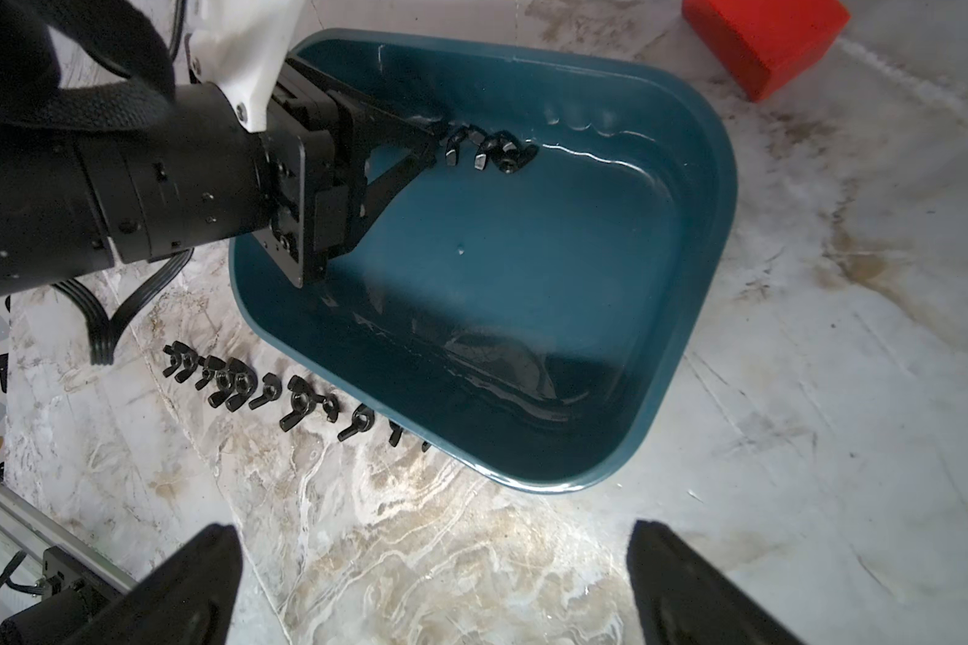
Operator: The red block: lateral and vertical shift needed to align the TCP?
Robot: You'd go 5.1 inches right and 4.5 inches up.
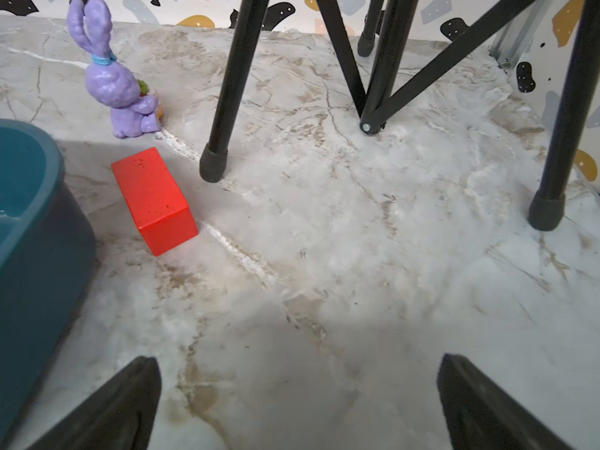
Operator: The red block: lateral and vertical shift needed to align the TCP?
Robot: You'd go 3.2 inches left and 0.4 inches up.
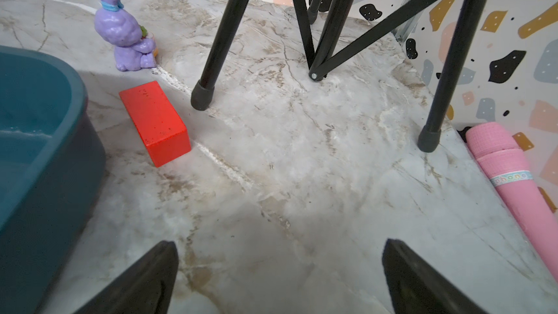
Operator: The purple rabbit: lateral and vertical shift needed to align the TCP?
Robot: You'd go 5.7 inches left and 3.0 inches up.
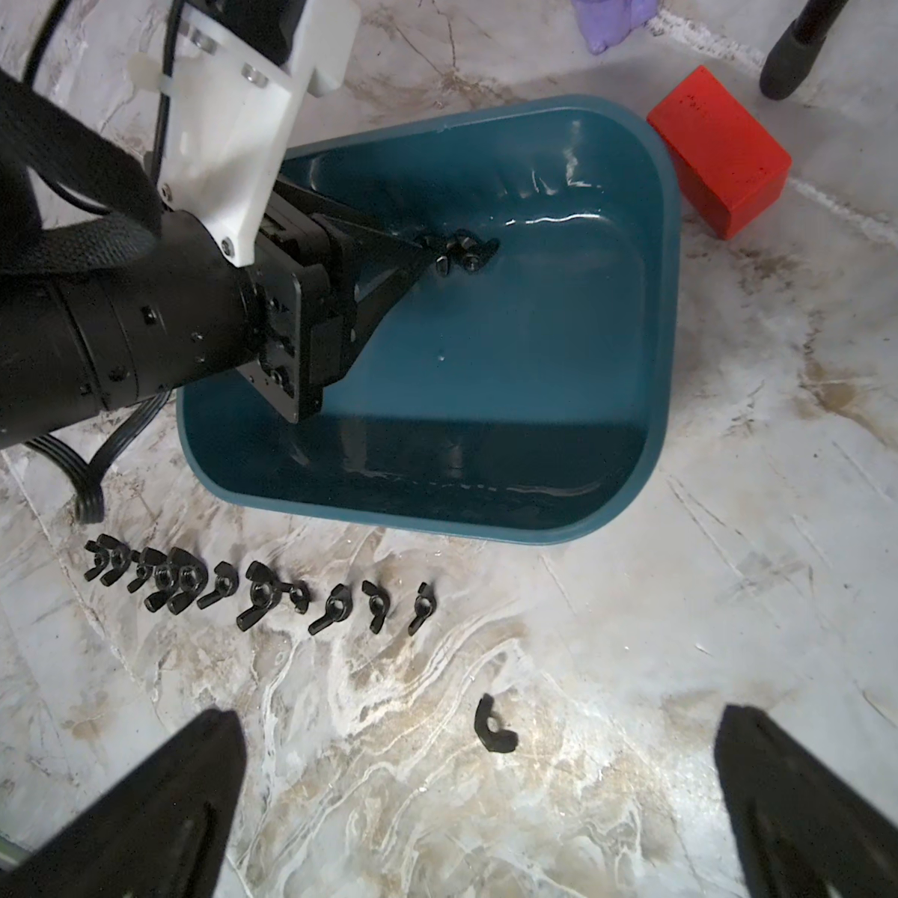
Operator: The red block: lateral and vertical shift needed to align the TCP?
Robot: You'd go 3.9 inches right and 3.7 inches up.
